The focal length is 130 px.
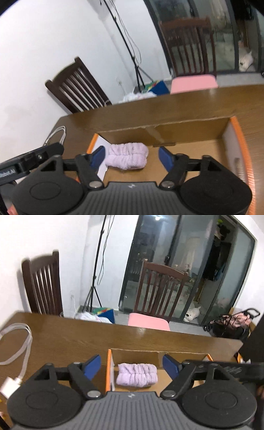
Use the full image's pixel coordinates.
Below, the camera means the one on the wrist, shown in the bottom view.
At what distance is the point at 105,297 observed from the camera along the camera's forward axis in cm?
182.1

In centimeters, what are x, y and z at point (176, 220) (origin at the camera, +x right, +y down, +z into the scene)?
(63.9, -147.7, 133.9)

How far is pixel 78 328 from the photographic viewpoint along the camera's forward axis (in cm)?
44.9

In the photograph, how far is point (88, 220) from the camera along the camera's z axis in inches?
44.99

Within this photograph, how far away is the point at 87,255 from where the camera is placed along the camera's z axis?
1438 millimetres

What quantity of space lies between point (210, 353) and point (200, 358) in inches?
7.02

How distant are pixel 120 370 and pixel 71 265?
1.244 metres

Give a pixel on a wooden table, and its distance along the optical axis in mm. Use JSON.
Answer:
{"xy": [81, 334], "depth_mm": 428}

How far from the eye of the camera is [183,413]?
0.044m

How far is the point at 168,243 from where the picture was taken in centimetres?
155.6

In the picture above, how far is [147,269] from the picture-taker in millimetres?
1014

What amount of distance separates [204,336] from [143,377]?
0.472 meters

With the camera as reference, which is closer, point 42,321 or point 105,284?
point 42,321

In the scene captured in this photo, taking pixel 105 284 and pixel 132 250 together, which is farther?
pixel 105 284

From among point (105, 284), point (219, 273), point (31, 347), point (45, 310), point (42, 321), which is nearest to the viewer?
point (31, 347)

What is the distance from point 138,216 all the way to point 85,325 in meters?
1.582

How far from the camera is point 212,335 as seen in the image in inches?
81.50

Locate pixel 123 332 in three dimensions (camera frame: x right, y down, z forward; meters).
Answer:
(-0.032, 0.037, 0.490)
